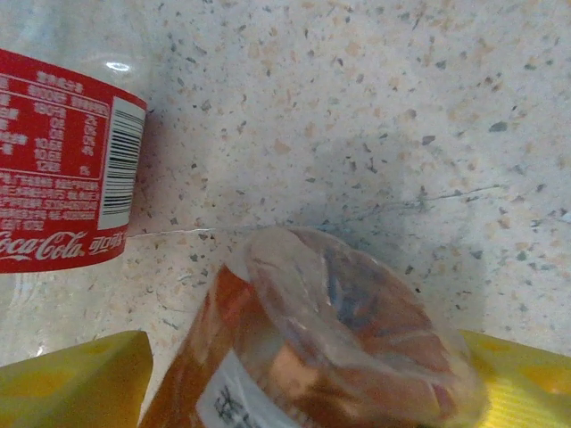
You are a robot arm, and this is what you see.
As seen by the hand camera, should the hand move up or down to line up on the red-labelled bottle @ [54, 177]? Format: JSON
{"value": "up"}
Is the tool tip left of the red-labelled bottle @ [54, 177]? Format: JSON
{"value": false}
Give the depth of the red-labelled bottle @ [54, 177] relative to the camera. I need it in centimeters. Format: JSON
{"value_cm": 7.7}
